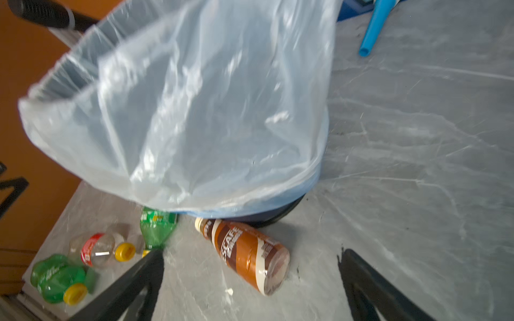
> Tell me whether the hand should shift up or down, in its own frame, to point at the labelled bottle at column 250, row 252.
Down
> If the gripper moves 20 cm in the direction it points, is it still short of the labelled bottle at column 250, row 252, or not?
No
